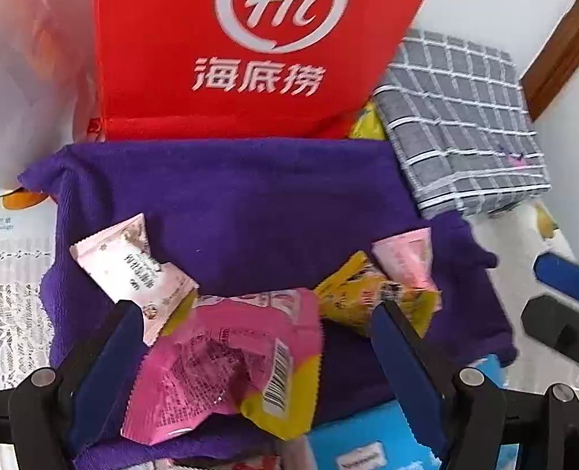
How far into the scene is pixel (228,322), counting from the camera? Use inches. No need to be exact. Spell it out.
six inches
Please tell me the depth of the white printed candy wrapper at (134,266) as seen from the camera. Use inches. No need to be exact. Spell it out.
eight inches
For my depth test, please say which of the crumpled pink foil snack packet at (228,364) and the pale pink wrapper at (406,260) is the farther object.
the pale pink wrapper
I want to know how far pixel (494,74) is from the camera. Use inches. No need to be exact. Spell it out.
seventeen inches
